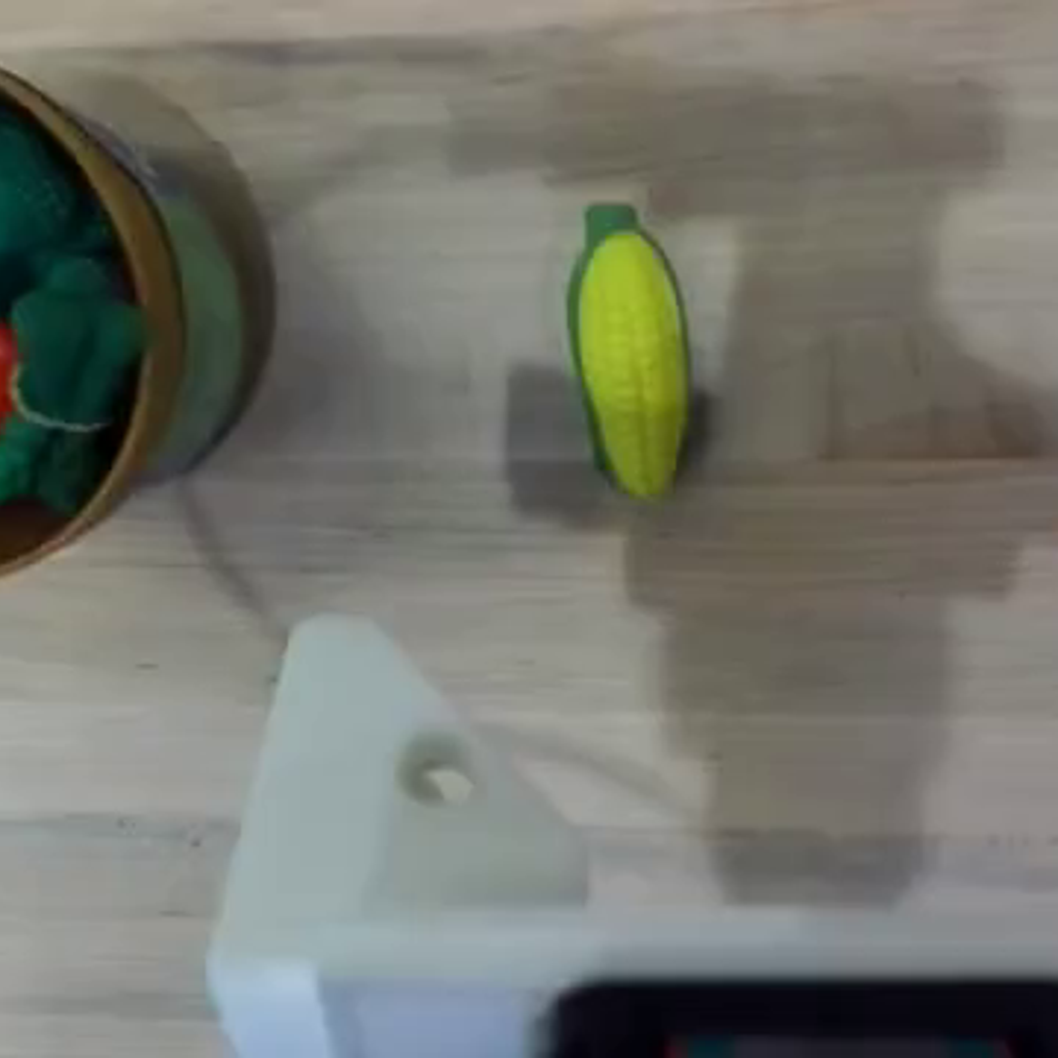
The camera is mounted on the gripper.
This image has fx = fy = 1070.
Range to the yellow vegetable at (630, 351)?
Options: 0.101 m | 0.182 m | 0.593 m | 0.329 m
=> 0.329 m
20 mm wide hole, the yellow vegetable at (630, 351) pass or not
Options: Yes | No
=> No
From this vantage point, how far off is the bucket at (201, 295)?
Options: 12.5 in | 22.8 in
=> 12.5 in
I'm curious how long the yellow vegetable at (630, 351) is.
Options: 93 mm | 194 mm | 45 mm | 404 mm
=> 93 mm
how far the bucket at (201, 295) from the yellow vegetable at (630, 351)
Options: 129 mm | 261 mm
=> 129 mm
